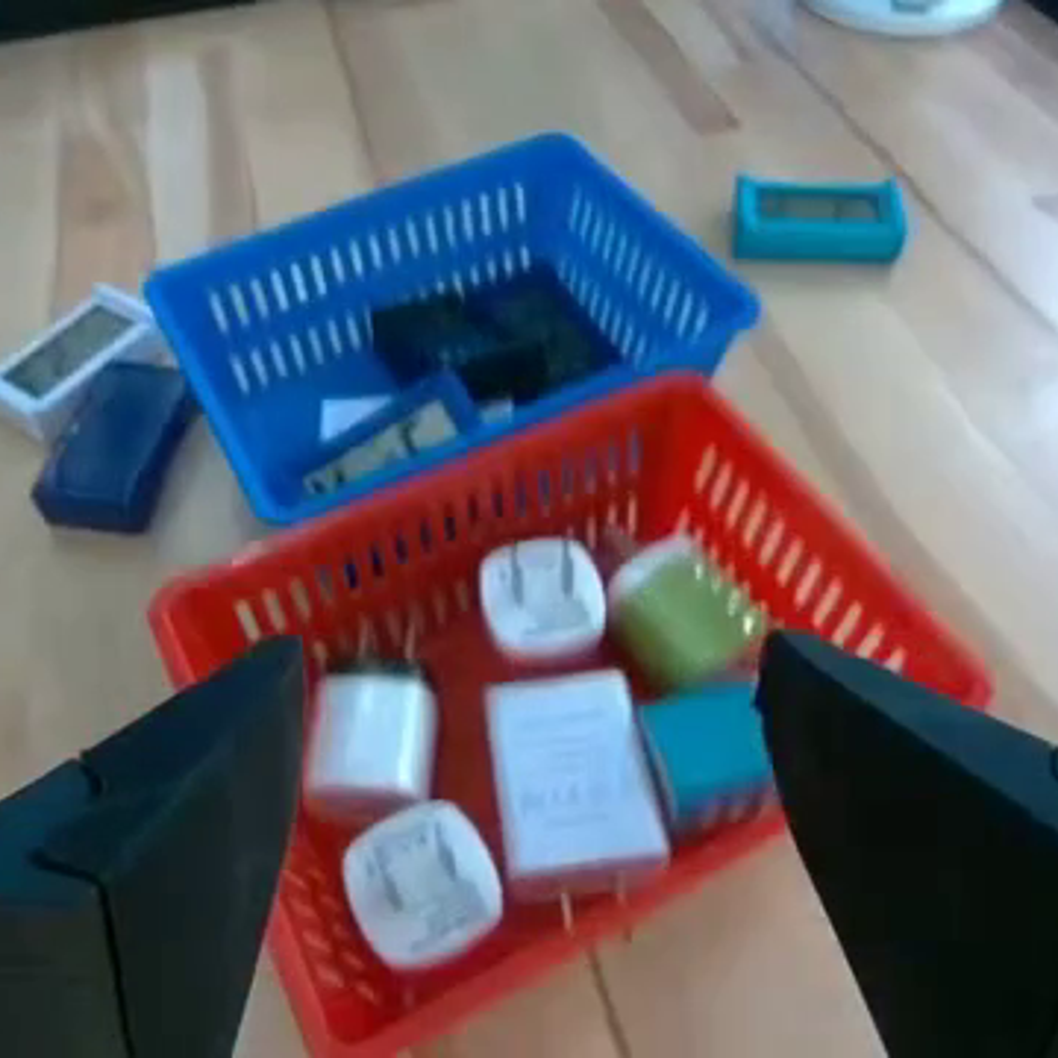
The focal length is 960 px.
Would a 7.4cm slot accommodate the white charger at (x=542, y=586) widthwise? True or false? True
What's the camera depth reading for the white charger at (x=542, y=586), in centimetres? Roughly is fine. 24cm
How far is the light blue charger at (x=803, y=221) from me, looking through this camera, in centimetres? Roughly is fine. 36cm
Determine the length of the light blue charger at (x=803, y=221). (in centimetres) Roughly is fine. 6cm
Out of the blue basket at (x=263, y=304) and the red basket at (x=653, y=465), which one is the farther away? The blue basket
